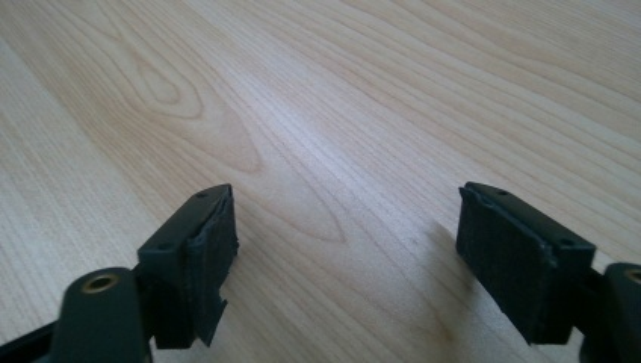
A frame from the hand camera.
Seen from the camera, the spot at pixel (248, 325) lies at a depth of 10 cm.
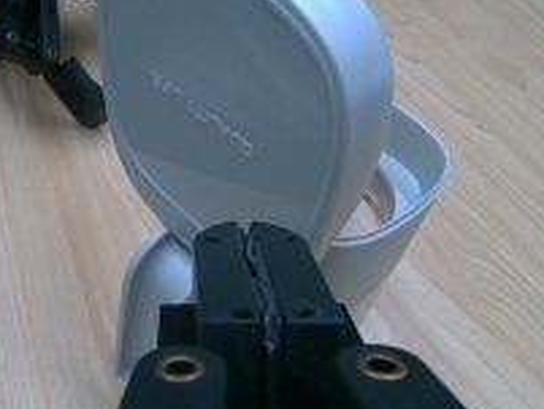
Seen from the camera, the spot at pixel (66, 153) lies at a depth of 31 cm.
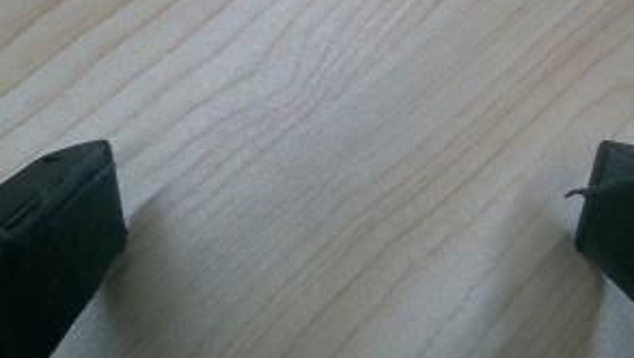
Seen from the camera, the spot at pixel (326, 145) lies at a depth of 11 cm.
